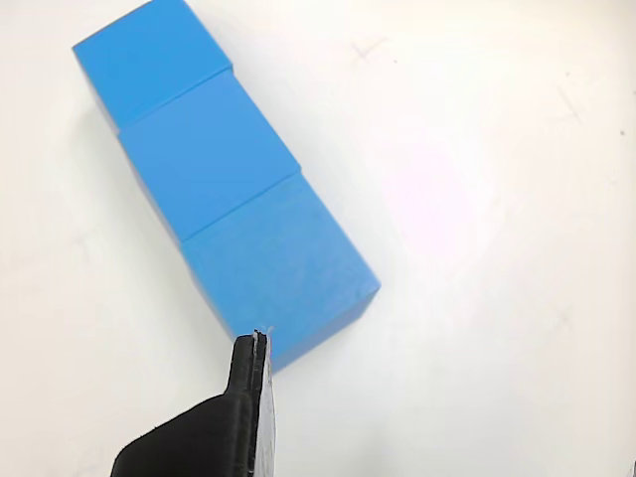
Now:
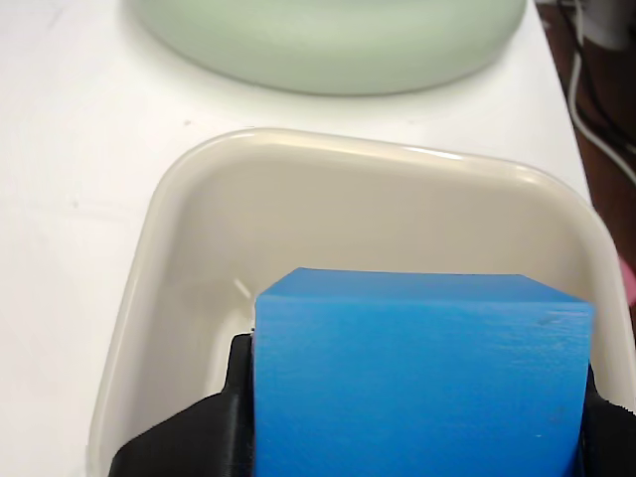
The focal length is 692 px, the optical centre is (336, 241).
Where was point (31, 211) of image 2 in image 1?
out of view
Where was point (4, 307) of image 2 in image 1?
out of view
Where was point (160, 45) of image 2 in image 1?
out of view
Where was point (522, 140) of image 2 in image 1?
out of view
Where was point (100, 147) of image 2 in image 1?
out of view
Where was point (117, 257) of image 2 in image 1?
out of view
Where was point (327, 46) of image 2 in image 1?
out of view
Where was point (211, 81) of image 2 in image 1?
out of view
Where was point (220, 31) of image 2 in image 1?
out of view
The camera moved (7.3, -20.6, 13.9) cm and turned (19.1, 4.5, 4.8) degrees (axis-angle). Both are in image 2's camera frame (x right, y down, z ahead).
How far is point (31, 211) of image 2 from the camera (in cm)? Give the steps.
Match in image 1: out of view, so can't triangulate
Depth: about 26.1 cm
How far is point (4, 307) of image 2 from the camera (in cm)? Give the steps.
Match in image 1: out of view, so can't triangulate
Depth: about 23.3 cm
